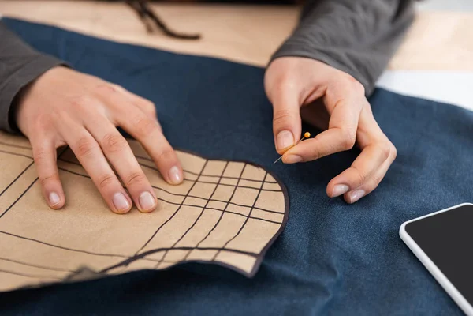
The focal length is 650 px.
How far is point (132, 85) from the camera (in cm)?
61.5
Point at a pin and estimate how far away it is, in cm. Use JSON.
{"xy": [301, 139], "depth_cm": 51.9}
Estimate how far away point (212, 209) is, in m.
0.473
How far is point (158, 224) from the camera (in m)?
0.458
